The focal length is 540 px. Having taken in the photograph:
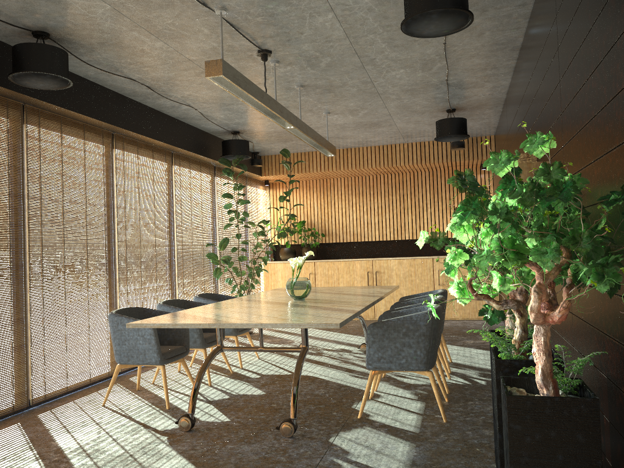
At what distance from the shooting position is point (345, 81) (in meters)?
6.52

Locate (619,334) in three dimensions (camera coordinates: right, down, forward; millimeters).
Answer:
(1406, 461, 2472)

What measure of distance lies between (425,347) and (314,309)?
1.06 m

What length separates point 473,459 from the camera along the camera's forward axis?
3703 millimetres

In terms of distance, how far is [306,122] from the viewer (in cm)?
852

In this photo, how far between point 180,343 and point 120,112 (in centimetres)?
296

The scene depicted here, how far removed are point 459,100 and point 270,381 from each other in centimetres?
458

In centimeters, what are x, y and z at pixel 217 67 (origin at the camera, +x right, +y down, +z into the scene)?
(-75, -132, 428)

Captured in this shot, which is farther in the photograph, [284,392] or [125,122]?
[125,122]

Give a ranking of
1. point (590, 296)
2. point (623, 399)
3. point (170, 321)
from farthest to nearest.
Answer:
point (170, 321) > point (590, 296) > point (623, 399)

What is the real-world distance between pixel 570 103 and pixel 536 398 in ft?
6.66

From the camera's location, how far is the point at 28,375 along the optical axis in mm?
5413

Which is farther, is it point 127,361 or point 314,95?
point 314,95

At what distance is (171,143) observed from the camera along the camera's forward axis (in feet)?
25.6

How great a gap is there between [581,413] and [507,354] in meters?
0.73

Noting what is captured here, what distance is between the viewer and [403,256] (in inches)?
458

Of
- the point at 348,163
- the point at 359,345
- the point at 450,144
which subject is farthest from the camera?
the point at 348,163

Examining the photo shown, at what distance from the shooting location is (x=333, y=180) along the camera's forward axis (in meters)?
12.1

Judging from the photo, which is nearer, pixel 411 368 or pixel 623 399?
pixel 623 399

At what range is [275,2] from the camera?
4.37m

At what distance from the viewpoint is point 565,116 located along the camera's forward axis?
3.45 m

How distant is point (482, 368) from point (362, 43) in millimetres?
3957

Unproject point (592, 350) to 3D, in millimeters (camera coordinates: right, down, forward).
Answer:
(1565, 647, 3014)
